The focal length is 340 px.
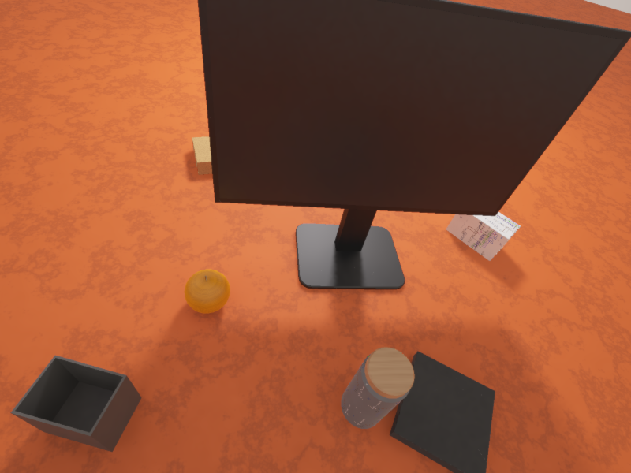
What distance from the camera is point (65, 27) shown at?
1.262m

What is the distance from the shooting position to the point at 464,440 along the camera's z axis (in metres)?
0.506

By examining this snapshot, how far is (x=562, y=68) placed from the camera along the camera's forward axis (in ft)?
1.512

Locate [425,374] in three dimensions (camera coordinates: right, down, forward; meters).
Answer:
(0.180, 0.226, 0.565)

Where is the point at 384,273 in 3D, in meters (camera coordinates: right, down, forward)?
(0.142, 0.075, 0.707)

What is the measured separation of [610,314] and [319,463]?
2.277 ft

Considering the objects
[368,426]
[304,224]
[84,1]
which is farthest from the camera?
[84,1]

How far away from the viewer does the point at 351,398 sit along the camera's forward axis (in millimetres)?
477

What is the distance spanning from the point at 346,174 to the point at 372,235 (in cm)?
24.6

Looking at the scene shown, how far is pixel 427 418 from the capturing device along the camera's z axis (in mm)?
519

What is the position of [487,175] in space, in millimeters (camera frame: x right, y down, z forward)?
(295, -105, 592)

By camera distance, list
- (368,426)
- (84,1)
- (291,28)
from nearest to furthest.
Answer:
1. (291,28)
2. (368,426)
3. (84,1)

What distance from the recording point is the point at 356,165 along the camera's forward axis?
55.2cm

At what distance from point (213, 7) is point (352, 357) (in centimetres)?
53.2

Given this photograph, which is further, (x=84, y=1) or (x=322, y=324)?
(x=84, y=1)

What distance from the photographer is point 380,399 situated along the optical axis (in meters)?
0.417

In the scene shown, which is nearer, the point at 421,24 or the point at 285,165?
the point at 421,24

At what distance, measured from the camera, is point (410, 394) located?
53.8 cm

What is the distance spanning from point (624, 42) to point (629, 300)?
23.68 inches

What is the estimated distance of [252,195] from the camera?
1.899 ft

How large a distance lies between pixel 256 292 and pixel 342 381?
0.219 m

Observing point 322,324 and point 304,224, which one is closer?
point 322,324

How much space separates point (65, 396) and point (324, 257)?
0.468 metres
